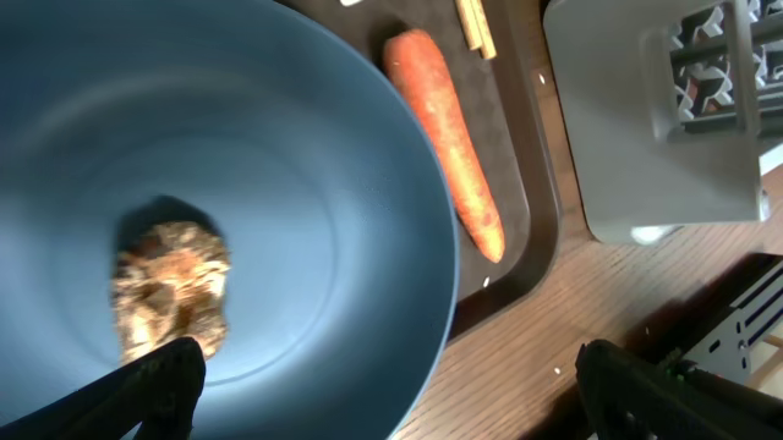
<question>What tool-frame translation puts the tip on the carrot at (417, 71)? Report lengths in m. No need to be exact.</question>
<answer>0.01 meters to the right, 0.05 meters up, 0.13 meters forward.</answer>
